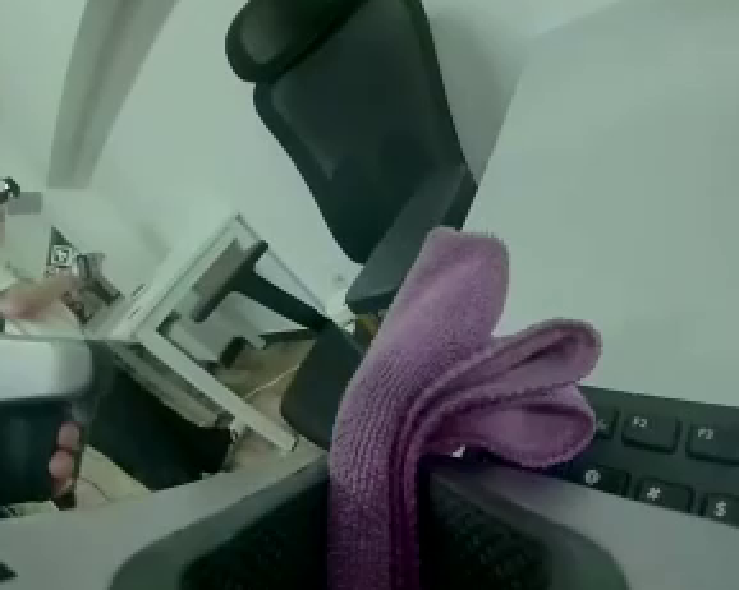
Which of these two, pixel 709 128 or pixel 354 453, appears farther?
pixel 709 128

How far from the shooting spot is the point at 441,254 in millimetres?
114

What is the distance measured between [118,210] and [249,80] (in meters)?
1.499

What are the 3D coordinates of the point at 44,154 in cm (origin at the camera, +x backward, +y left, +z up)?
(-143.7, 152.5, 63.9)

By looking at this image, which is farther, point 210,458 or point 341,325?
point 210,458

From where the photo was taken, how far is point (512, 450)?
0.109 m

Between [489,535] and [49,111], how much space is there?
1.838m

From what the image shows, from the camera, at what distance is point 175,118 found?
1.145 metres

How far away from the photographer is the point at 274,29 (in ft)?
2.230

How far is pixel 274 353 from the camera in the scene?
2125mm

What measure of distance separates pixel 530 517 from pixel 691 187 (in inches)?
8.26

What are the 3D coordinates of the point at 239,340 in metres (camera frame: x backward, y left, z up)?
(-2.379, 0.823, -0.295)

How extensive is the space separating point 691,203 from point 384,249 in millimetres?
297

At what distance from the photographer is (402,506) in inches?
3.71

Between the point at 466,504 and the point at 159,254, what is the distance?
2259mm

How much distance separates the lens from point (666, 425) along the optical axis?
98mm

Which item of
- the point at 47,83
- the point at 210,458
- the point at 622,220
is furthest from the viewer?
the point at 210,458

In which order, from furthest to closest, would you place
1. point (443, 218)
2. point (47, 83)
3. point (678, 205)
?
1. point (47, 83)
2. point (443, 218)
3. point (678, 205)

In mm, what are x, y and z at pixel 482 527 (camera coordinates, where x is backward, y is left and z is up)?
(-76, -24, -51)

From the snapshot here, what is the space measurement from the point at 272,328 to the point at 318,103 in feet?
4.987

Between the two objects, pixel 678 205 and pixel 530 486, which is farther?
pixel 678 205

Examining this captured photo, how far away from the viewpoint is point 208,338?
233.6 centimetres

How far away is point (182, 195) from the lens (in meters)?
1.473
